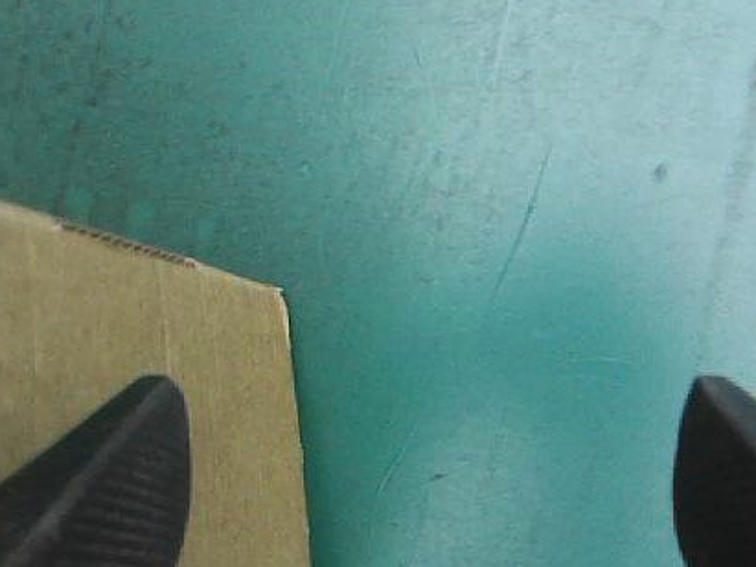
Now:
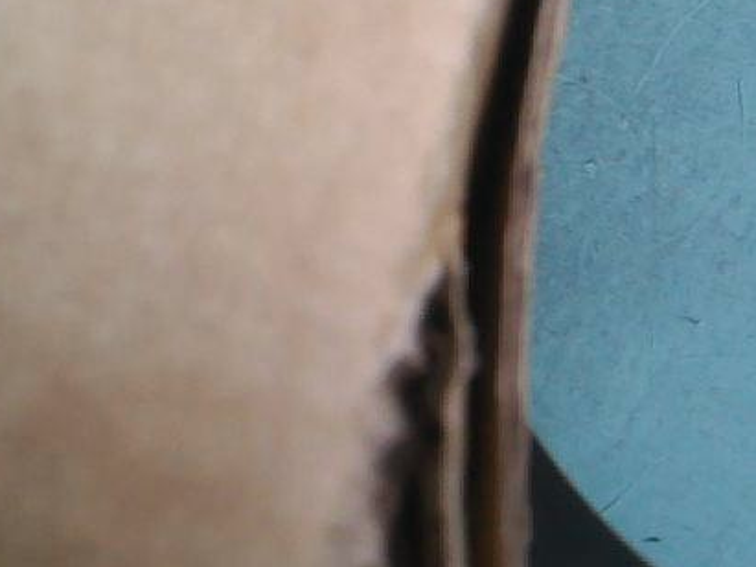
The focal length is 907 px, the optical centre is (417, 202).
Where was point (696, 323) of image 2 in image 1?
[429, 282]
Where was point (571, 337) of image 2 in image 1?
[328, 329]
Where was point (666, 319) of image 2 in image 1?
[404, 287]
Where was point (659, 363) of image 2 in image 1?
[407, 327]
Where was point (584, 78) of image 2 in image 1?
[277, 85]
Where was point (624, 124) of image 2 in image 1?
[323, 120]
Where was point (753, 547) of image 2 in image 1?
[519, 457]
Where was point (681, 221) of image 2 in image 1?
[395, 195]
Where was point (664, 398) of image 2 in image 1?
[418, 356]
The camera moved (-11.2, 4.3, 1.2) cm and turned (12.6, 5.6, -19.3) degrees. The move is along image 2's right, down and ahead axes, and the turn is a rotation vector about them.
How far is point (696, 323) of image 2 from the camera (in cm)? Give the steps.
Same point in image 1: (429, 282)
Lens distortion: small
Corrected for the turn = (429, 282) rotated by (-12.6, -5.6, 19.3) degrees = (277, 472)
Shift in x = 277 - 696 = -419 px
Pixels from centre = 277 - 417 = -140 px
Depth = (focal length · move right - pixels from centre · move ahead) / shift = (907 · (-11.2) - (-140) · 1.2) / (-419) = (-10158.4 - (-168)) / (-419) = -9990.4 / (-419) = 23.8 cm
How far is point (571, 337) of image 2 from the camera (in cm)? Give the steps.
Same point in image 1: (328, 329)
Lens distortion: small
Corrected for the turn = (328, 329) rotated by (-12.6, -5.6, 19.3) degrees = (157, 487)
Shift in x = 157 - 571 = -414 px
Pixels from centre = 157 - 417 = -260 px
Depth = (focal length · move right - pixels from centre · move ahead) / shift = (907 · (-11.2) - (-260) · 1.2) / (-414) = (-10158.4 - (-312)) / (-414) = -9846.4 / (-414) = 23.8 cm
